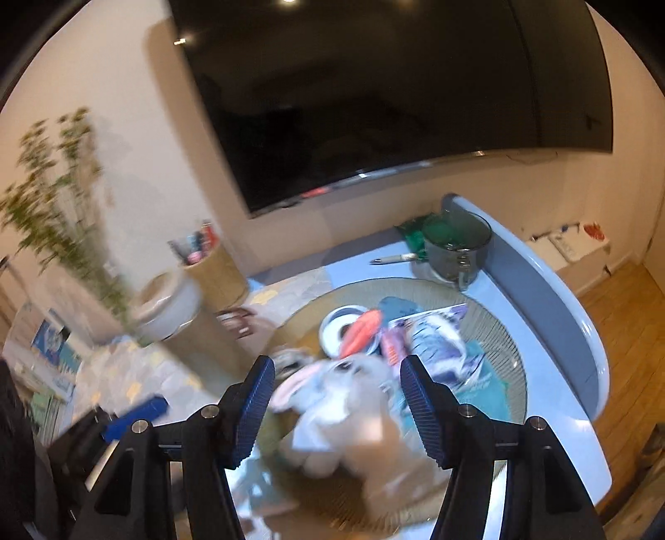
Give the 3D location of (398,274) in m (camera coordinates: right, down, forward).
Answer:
(0.103, -0.033, 0.408)

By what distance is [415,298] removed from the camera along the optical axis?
30.5cm

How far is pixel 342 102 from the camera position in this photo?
0.818 ft

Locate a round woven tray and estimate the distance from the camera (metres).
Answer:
(503, 332), 0.221 metres

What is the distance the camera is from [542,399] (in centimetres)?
20.8

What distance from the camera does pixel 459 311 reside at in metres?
0.257

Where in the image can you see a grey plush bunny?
(345,399)

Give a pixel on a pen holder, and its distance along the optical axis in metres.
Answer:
(216, 270), 0.396 metres

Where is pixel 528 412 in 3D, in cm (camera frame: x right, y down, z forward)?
(21.9, 13.4, 20.6)

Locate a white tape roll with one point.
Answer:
(338, 328)

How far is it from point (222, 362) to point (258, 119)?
0.279 metres

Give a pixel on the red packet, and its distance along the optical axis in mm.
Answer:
(361,332), 264 mm

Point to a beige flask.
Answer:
(174, 308)

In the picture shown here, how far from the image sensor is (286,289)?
43.9 cm

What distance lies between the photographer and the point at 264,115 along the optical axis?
24.5cm

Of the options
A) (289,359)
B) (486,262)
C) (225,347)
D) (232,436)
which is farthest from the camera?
(486,262)

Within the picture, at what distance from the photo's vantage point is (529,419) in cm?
6.2

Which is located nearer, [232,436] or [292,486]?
[232,436]

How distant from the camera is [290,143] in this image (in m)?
0.275

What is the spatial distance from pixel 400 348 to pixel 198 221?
15.73 inches

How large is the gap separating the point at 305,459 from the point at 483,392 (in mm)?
162

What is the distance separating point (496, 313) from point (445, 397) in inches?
11.49
